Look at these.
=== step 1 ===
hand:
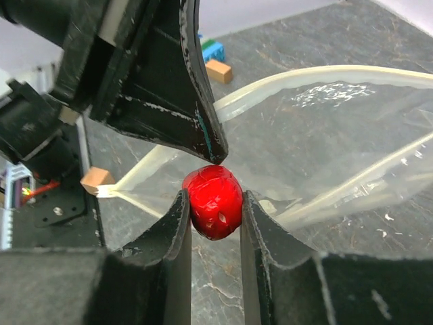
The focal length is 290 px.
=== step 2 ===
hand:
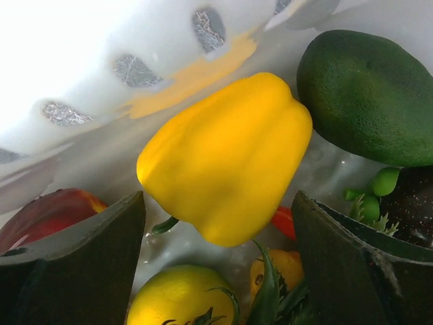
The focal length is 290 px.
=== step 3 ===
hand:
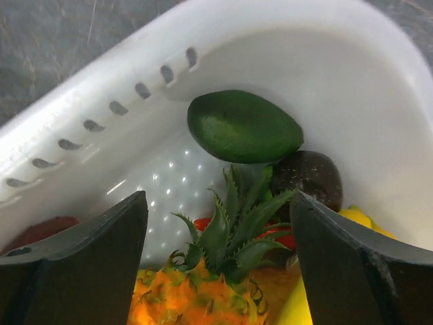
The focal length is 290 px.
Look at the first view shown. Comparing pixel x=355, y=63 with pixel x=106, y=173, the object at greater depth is pixel x=355, y=63.
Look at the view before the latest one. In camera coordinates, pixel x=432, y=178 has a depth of 15.6cm.
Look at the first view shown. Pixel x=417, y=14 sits 62.4cm from the camera.
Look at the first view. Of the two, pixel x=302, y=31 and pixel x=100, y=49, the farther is pixel x=302, y=31.
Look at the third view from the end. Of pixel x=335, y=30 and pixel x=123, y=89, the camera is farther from pixel x=335, y=30.
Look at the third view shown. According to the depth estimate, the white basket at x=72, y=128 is 10.8cm from the camera.
